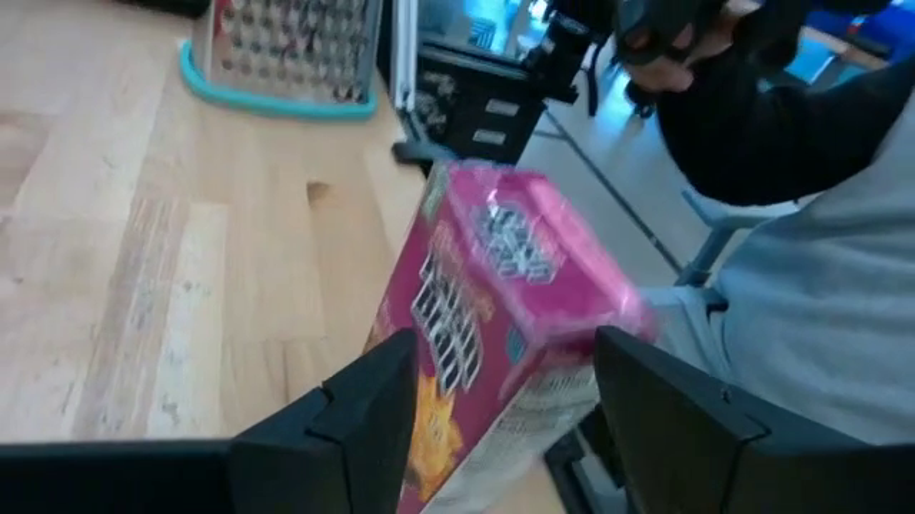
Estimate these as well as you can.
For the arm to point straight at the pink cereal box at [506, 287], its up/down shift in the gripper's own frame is 1.3 centimeters up.
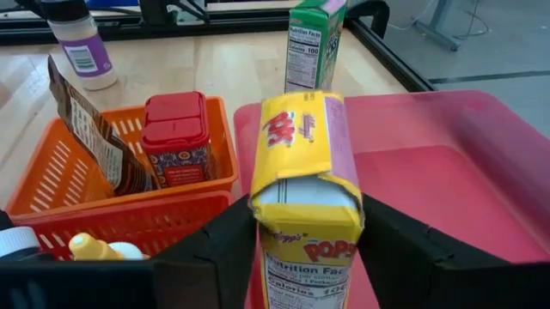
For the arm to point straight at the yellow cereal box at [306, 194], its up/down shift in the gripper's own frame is 1.6 centimeters up.
